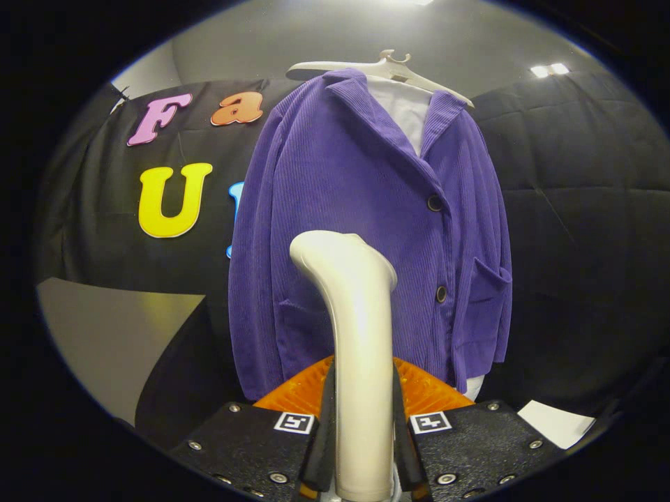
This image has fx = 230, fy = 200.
* **foreground pick, the garment steamer seen at (357,335) vs the spot at pixel (302,118):** the garment steamer seen at (357,335)
* **distance from camera to the spot at pixel (527,228):** 0.547 metres
* **the spot at pixel (533,323) distance to camera:** 0.491 metres
* **the spot at pixel (319,194)/the spot at pixel (514,189) closer to camera:** the spot at pixel (319,194)
* **shallower of the spot at pixel (204,210) and the spot at pixel (404,340):** the spot at pixel (404,340)
* **3D dist the spot at pixel (319,194) to the garment steamer seen at (357,335):** 0.174 metres
* **the spot at pixel (514,189)–the spot at pixel (527,228) distance:** 0.169 metres
